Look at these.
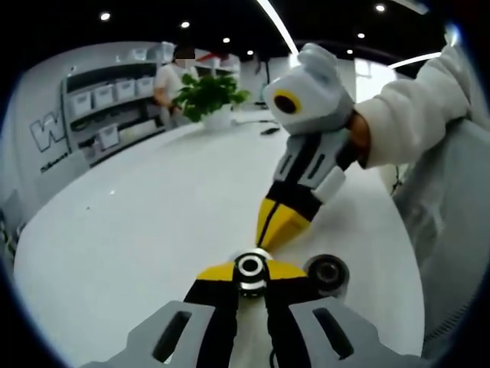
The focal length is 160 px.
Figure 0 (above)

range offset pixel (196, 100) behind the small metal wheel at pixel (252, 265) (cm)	48.9
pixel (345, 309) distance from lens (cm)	4.6
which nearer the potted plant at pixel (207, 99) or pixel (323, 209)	pixel (323, 209)
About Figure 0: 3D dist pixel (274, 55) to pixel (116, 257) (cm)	540.6
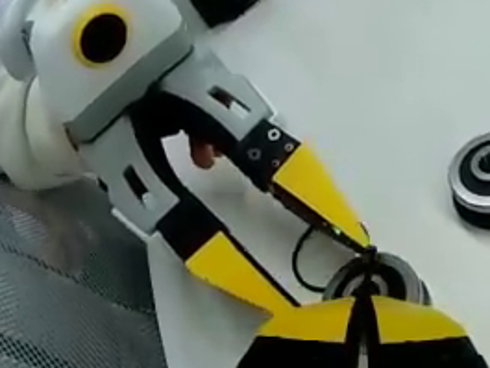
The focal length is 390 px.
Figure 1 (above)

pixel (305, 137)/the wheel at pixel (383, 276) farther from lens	pixel (305, 137)
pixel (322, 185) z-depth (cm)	15.2
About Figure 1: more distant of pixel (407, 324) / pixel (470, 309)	pixel (470, 309)
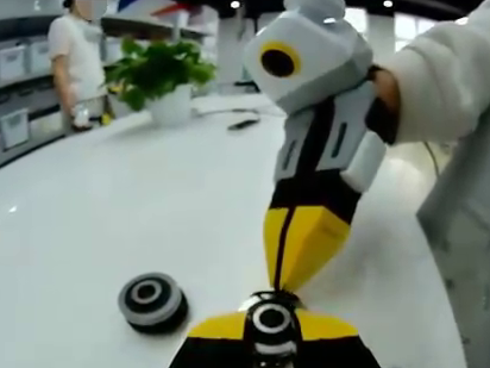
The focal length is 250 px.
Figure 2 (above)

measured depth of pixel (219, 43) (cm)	442.9
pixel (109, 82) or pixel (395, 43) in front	pixel (109, 82)
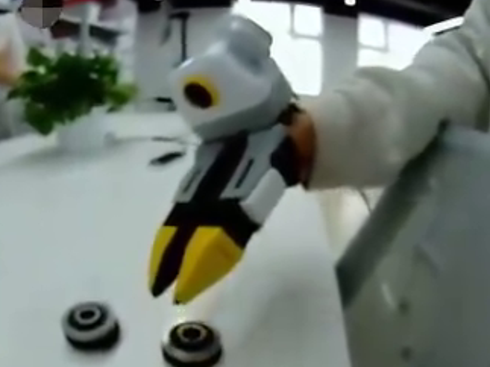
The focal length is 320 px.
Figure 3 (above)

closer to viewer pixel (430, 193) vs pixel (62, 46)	pixel (430, 193)
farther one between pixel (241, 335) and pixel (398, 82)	pixel (398, 82)
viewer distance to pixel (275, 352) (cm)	21.5
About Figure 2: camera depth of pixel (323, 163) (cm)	13.7
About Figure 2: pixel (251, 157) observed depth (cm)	41.6
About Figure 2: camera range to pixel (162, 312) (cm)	12.6
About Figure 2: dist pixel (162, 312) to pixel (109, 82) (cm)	75.6
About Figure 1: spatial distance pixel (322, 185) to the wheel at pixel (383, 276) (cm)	4.3
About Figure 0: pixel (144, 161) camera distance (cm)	47.7
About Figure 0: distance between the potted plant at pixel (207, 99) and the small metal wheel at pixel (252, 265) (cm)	69.3
